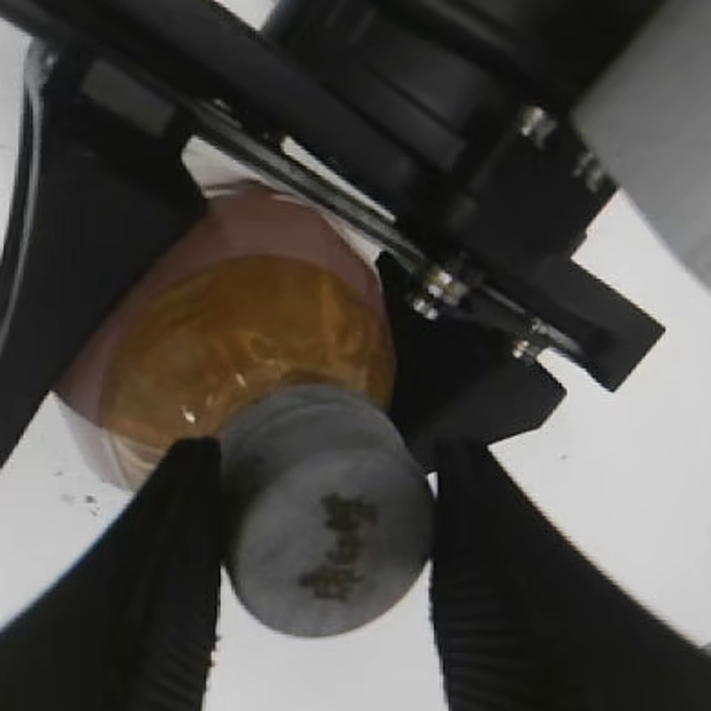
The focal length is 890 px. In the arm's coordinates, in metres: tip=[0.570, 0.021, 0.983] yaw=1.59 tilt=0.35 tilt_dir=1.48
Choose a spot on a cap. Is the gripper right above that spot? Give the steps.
Cap: at (327, 535)
Spot straight below the gripper: (331, 515)
Gap right in the picture ≈ -0.005 m
Gap up in the picture ≈ 0.006 m (measured parallel to the ground, though from here the point appears below the landing spot)
Picture right, in the arm's axes = (cos(yaw), sin(yaw)) = (cos(1.59), sin(1.59)) = (-0.019, 1.000)
Picture up, in the arm's axes = (-sin(yaw), cos(yaw)) = (-1.000, -0.019)
Move = gap right × picture right + gap up × picture up = -0.005 × (-0.019, 1.000) + 0.006 × (-1.000, -0.019) = (-0.006, -0.005) m
Goal = tip + move = (0.570, 0.021) + (-0.006, -0.005) = (0.564, 0.016) m
Length of the move = √((-0.006)² + (-0.005)²) = 0.008 m
Lined up (within 0.02 m)? 0.008 < 0.02, so yes
